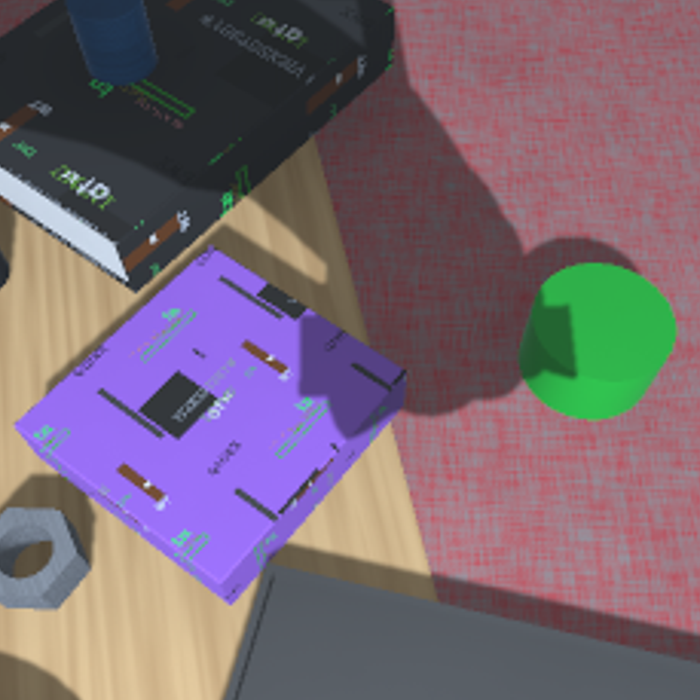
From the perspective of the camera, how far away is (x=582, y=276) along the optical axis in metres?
0.326

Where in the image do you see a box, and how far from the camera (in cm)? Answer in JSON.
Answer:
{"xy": [215, 420], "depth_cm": 28.9}

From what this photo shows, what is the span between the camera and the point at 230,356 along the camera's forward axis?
12.02 inches

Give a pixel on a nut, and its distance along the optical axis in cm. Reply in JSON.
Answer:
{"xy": [13, 542], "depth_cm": 28.1}

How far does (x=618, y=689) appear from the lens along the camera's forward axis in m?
0.254

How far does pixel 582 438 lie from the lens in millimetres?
316

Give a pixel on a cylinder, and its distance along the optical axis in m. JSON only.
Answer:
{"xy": [594, 340], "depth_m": 0.308}

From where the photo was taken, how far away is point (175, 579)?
28.2 cm
